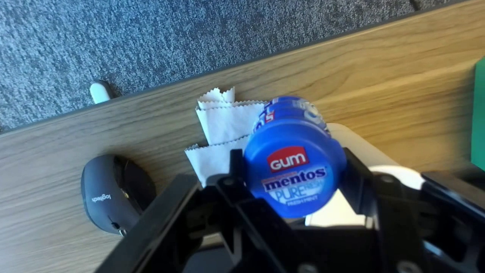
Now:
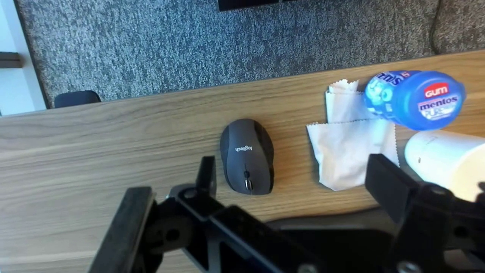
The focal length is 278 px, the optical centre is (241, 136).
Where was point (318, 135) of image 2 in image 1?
[198, 162]
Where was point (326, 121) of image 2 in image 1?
[206, 142]
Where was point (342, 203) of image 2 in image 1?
hidden
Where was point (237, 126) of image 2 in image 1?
[92, 167]
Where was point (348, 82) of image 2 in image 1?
[221, 91]
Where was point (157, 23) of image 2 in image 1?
out of view
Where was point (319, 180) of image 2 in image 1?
hidden
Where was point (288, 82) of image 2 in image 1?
[144, 102]
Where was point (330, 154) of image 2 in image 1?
hidden
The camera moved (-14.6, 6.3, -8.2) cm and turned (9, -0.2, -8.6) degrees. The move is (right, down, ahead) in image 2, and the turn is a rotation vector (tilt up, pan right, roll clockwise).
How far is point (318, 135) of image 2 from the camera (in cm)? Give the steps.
In image 1: (198, 162)
Lens distortion: small
Without the rotation = (198, 162) rotated by (-9, 0.2, 8.6) degrees = (191, 200)
Shift in x = 191 − 318 = -127 px
Pixels from centre = 191 − 241 = -50 px
Depth = (focal length × move right − pixels from centre × move ahead) ÷ shift = (278 × (-14.6) − (-50) × (-8.2)) ÷ (-127) = (-4058.8 − 410) ÷ (-127) = -4468.8 ÷ (-127) = 35.2 cm
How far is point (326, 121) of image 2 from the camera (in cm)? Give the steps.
In image 1: (206, 142)
Lens distortion: small
Without the rotation = (206, 142) rotated by (-9, 0.2, 8.6) degrees = (203, 181)
Shift in x = 203 − 326 = -123 px
Pixels from centre = 203 − 241 = -38 px
Depth = (focal length × move right − pixels from centre × move ahead) ÷ shift = (278 × (-14.6) − (-38) × (-8.2)) ÷ (-123) = (-4058.8 − 311.6) ÷ (-123) = -4370.4 ÷ (-123) = 35.5 cm
